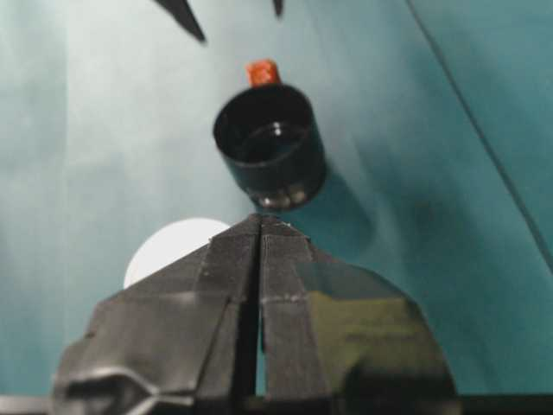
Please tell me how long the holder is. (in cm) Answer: I'd guess 9.3 cm.
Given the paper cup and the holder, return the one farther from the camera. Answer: The holder is farther.
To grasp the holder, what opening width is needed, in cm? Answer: About 6.6 cm, judging by the image.
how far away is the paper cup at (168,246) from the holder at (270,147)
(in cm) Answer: roughly 12.9 cm
